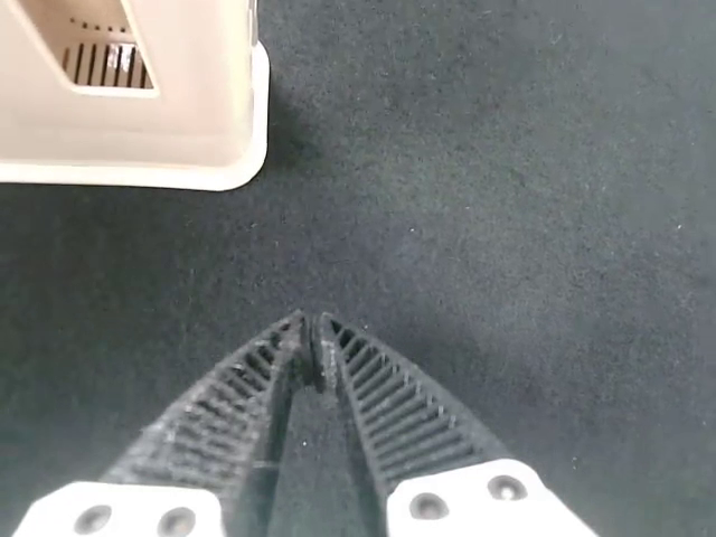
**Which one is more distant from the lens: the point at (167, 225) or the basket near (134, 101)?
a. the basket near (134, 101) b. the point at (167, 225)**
b

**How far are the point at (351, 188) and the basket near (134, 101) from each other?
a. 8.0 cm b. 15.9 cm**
a

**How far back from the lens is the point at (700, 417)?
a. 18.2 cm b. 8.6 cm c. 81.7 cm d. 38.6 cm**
a

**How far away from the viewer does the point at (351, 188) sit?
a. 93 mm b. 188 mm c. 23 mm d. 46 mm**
b

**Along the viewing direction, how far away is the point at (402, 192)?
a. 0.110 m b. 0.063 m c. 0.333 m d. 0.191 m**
d

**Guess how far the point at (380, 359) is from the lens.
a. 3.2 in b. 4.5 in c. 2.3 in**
b

